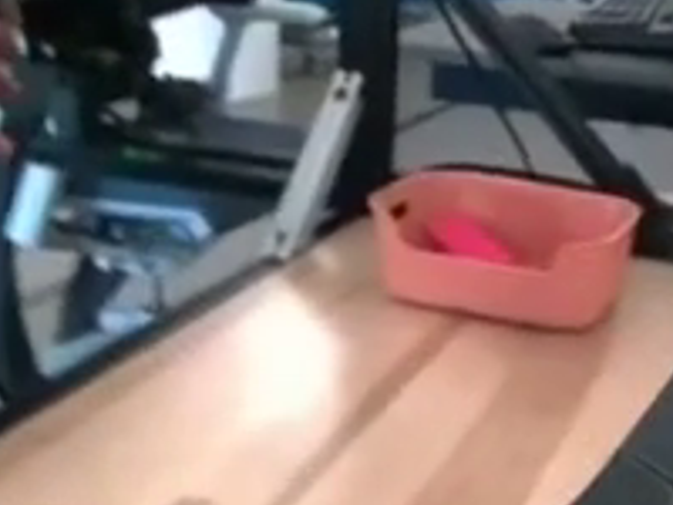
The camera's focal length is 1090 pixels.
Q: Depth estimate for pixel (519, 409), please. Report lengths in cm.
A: 54.6cm
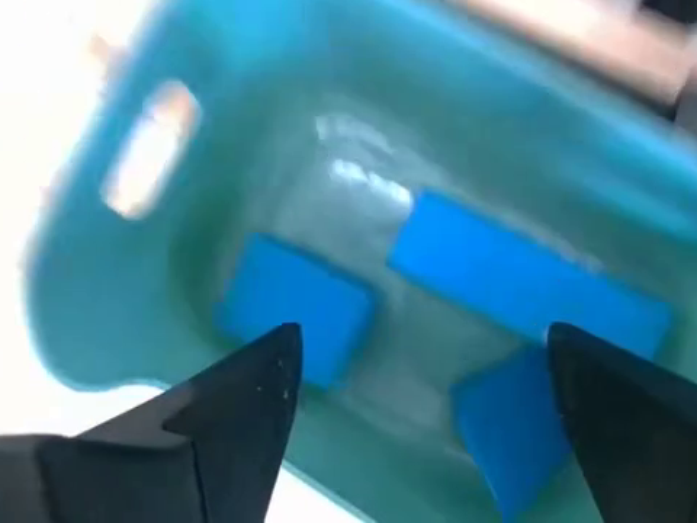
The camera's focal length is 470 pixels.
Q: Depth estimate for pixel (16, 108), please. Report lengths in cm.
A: 18.1cm
